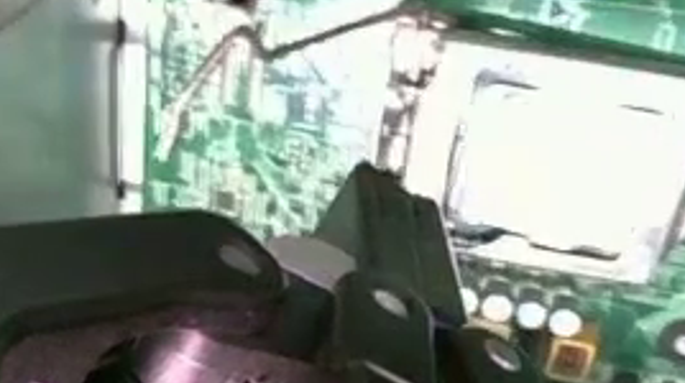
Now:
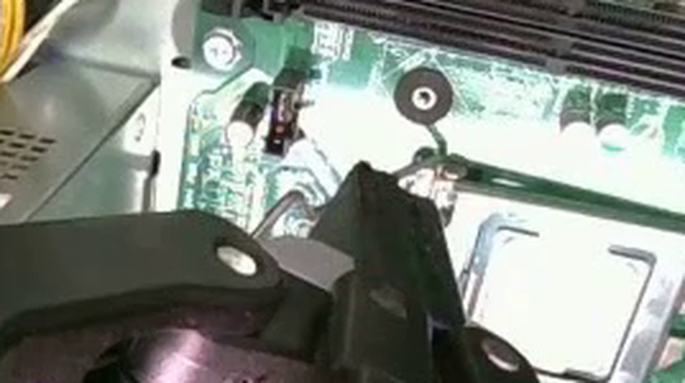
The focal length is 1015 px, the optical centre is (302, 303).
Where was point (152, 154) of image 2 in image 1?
[115, 23]
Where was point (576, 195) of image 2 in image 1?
[580, 42]
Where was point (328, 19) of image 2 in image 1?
out of view
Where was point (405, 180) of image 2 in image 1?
[387, 32]
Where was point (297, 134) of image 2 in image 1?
out of view
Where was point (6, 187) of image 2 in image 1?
out of view
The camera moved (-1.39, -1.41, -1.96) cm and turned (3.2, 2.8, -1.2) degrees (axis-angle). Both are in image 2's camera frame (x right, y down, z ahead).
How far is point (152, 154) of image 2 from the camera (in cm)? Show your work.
Match in image 1: (115, 23)
Lens distortion: small
With the camera's turn undone = (115, 23) rotated by (-3.2, -2.8, 1.2) degrees = (71, 76)
Disparity in x = 71 - 152 = -81 px
Pixels from centre = 71 - 302 = -231 px
Depth = (focal length · move right - pixels from centre · move ahead) / disparity = (1015 · (-1.39) - (-231) · (-1.96)) / (-81) = (-1410.85 - 452.76) / (-81) = -1863.61 / (-81) = 23.0 cm
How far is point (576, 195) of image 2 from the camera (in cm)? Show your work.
Match in image 1: (580, 42)
Lens distortion: small
With the camera's turn undone = (580, 42) rotated by (-3.2, -2.8, 1.2) degrees = (529, 110)
Disparity in y = 110 - 195 = -85 px
Pixels from centre = 110 - 303 = -193 px
Depth = (focal length · move down - pixels from centre · move ahead) / disparity = (1015 · (-1.41) - (-193) · (-1.96)) / (-85) = (-1431.15 - 378.28) / (-85) = -1809.43 / (-85) = 21.3 cm
